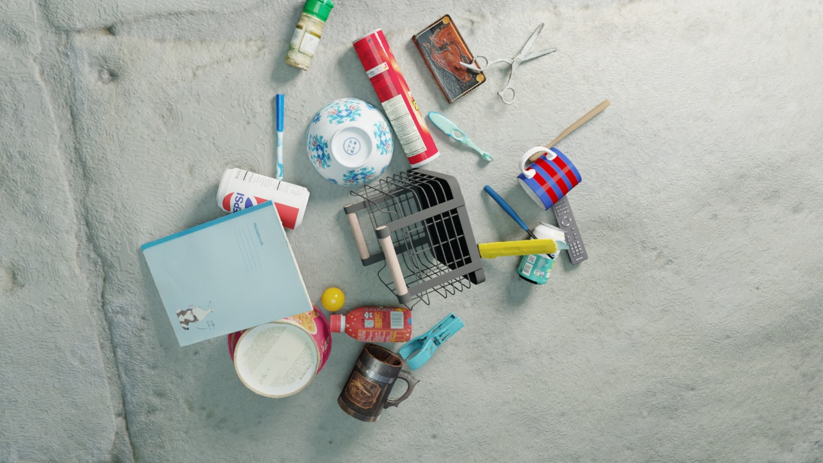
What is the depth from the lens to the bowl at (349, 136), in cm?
92.6
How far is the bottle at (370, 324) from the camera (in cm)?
100.7
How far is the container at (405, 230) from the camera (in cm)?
89.3
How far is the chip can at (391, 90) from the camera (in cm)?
93.1
